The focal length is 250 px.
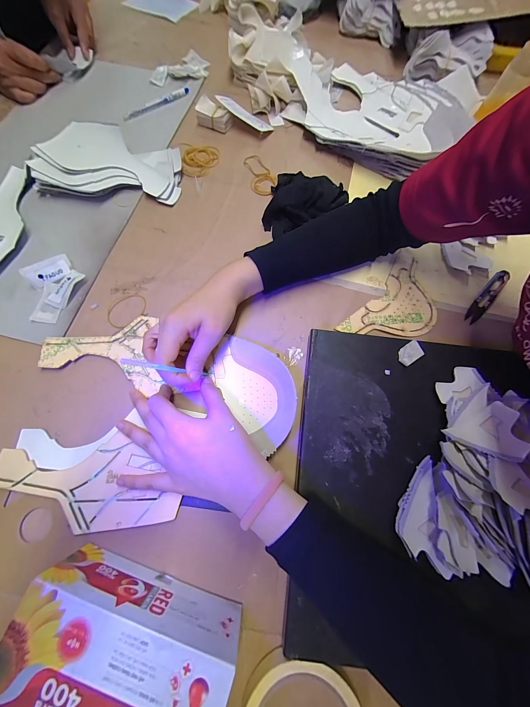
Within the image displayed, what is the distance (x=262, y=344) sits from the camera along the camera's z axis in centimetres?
31.9

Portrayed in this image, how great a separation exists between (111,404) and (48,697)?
210mm

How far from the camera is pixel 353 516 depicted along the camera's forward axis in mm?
243

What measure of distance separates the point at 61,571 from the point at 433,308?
1.535ft

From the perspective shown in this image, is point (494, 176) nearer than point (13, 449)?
Yes

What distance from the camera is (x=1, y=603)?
0.743 ft

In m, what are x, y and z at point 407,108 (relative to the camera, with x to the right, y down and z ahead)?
(0.245, -0.421, 0.439)

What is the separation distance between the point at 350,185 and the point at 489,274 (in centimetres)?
24.8

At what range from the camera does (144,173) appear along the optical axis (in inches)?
15.10

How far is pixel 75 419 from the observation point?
0.934 feet

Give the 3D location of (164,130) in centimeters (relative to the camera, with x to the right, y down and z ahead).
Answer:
(-18.5, -40.9, 46.8)

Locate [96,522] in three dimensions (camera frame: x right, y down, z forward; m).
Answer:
(-0.163, 0.164, 0.247)

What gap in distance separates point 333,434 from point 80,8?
2.781ft

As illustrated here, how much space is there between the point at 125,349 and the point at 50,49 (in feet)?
2.29

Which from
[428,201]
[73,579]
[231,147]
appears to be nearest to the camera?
[73,579]

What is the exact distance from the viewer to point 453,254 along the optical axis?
0.37 metres

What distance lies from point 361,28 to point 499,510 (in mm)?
876

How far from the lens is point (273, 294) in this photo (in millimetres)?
340

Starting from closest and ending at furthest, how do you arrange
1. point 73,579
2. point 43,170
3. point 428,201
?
point 73,579, point 428,201, point 43,170

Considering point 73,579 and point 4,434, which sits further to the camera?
point 4,434

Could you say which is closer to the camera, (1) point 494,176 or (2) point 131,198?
(1) point 494,176

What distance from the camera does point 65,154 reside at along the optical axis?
389 mm

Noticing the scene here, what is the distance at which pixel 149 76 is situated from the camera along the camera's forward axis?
48.1 centimetres
